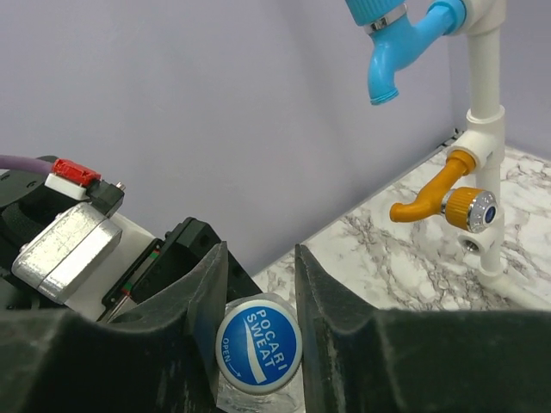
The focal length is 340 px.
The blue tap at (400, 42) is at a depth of 23 cm.
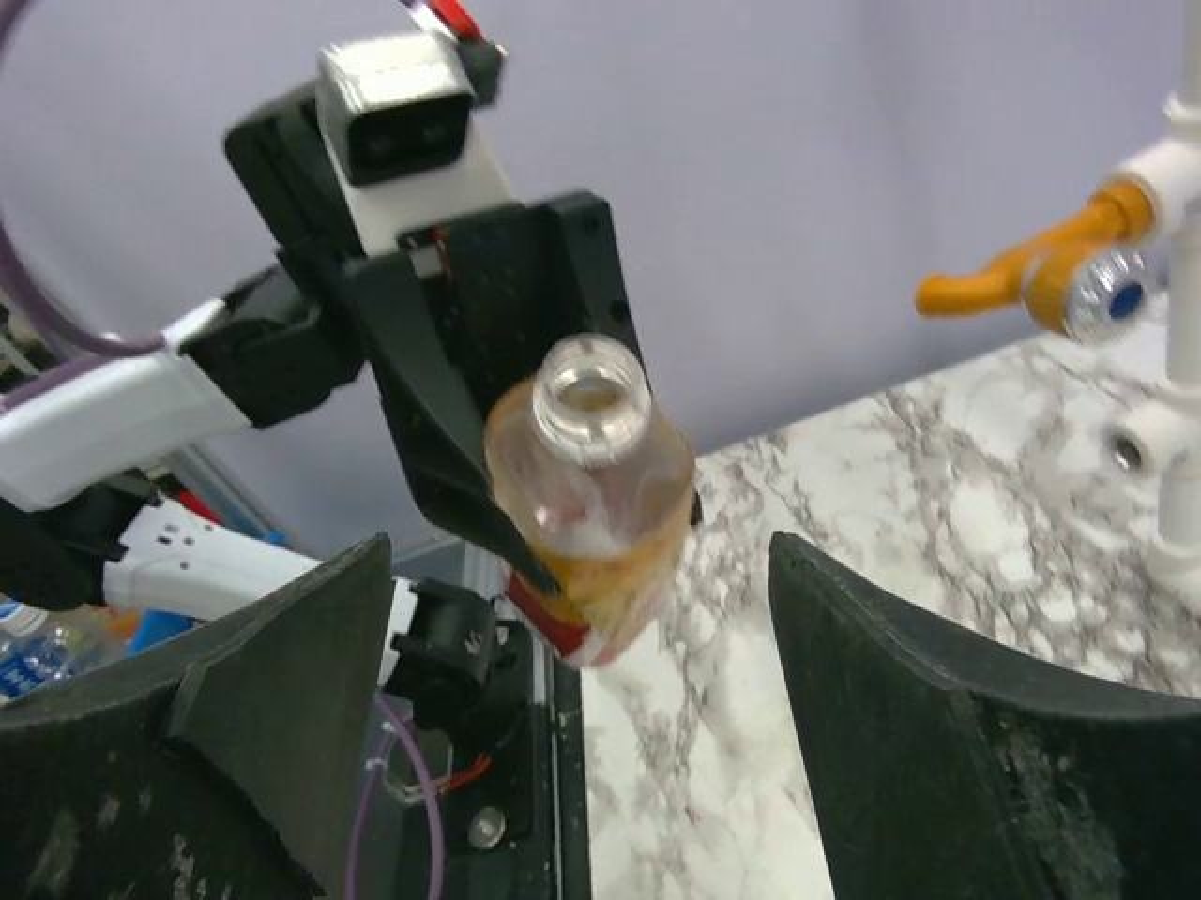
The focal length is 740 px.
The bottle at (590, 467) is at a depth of 20 cm.
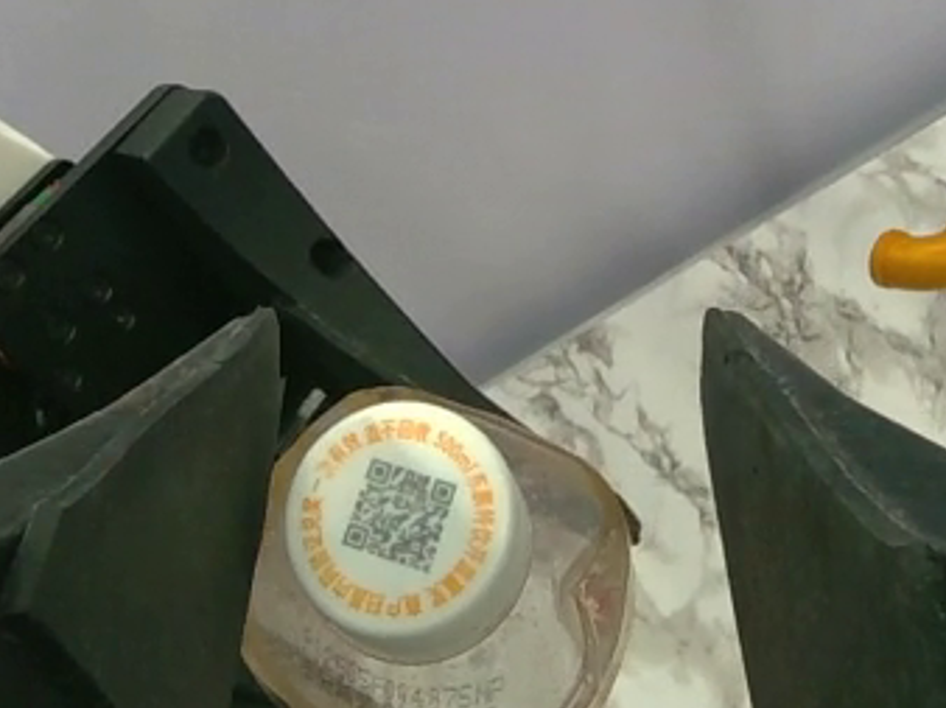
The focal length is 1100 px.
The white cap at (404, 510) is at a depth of 13 cm.
